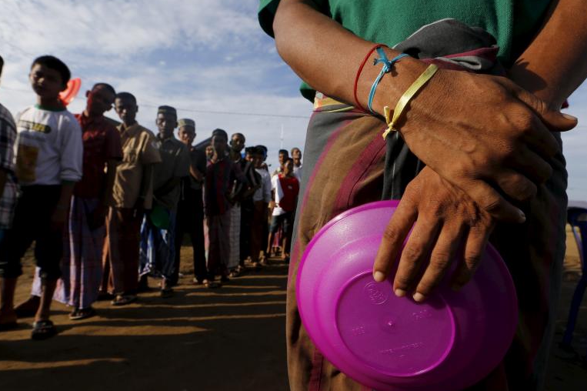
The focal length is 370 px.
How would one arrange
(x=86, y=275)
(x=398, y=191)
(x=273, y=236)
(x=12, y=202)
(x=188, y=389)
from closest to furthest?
(x=398, y=191) < (x=188, y=389) < (x=12, y=202) < (x=86, y=275) < (x=273, y=236)

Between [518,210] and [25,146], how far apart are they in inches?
128

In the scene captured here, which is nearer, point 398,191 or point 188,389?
point 398,191

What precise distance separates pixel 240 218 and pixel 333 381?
520 cm

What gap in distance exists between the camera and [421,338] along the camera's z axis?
0.61 meters

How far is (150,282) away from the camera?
5043 mm

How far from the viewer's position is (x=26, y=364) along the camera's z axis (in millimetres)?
2364

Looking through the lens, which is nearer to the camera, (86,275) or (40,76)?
(40,76)

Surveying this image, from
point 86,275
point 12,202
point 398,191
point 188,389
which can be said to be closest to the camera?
point 398,191

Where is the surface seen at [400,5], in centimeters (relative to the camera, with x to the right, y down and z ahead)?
(21, -38, 77)

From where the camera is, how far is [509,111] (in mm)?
526

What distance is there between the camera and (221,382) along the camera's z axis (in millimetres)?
2211

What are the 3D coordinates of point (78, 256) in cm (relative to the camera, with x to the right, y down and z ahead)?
(-193, 55, 332)

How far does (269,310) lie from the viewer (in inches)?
149

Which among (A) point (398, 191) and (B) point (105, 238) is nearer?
(A) point (398, 191)

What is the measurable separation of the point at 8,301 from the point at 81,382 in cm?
139

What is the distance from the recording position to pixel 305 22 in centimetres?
78

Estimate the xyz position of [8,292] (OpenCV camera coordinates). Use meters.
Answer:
(-2.29, 0.79, 2.96)

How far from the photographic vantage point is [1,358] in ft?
7.97

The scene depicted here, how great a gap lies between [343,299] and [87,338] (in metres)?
2.92

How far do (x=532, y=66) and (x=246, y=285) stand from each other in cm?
457

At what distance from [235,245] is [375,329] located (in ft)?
16.0

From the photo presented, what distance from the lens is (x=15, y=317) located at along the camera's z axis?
9.96 ft
